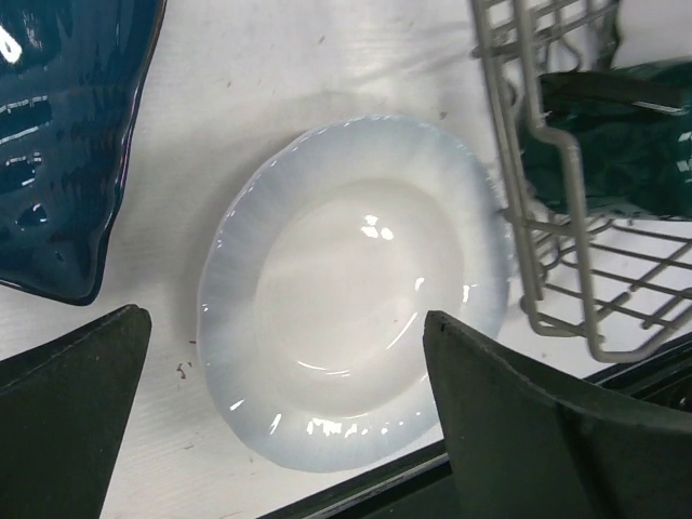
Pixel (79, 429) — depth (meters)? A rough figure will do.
It's roughly 0.10 meters from the lens.

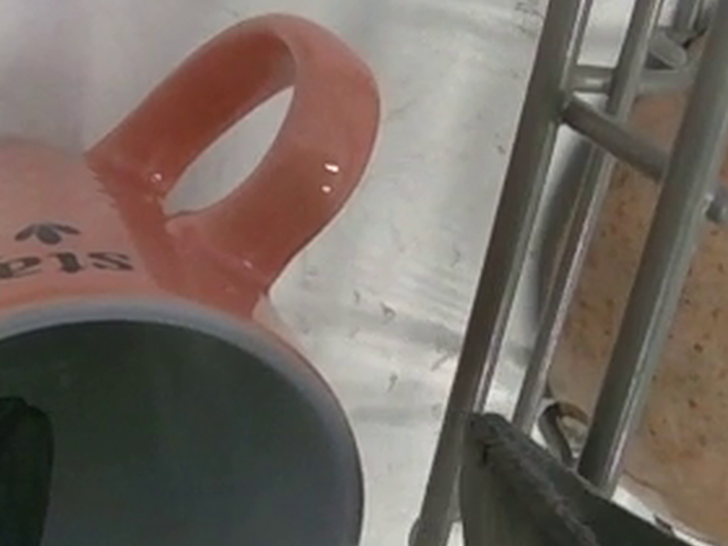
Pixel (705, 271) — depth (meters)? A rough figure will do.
It's roughly 0.20 meters from the lens.

